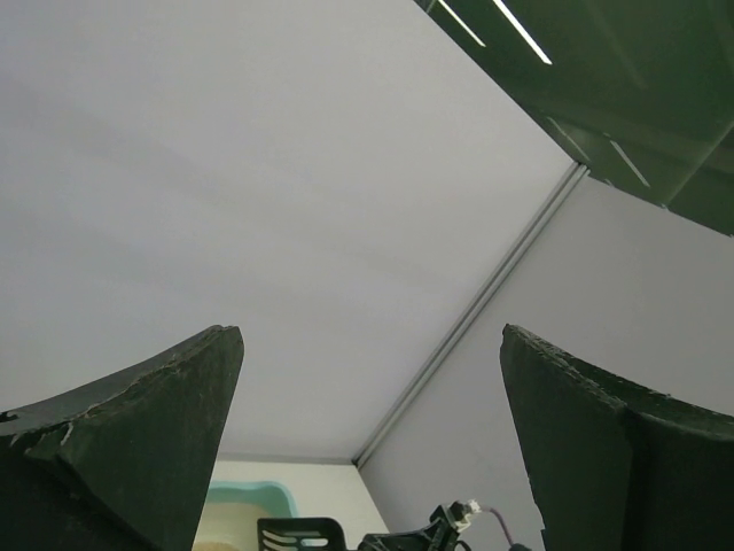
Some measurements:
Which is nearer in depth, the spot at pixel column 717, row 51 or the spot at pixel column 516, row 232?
The spot at pixel column 516, row 232.

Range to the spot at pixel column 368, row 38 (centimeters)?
68.4 cm.

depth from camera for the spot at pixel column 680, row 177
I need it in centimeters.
287.8 cm.

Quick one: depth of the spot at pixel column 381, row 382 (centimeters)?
111.4 cm.

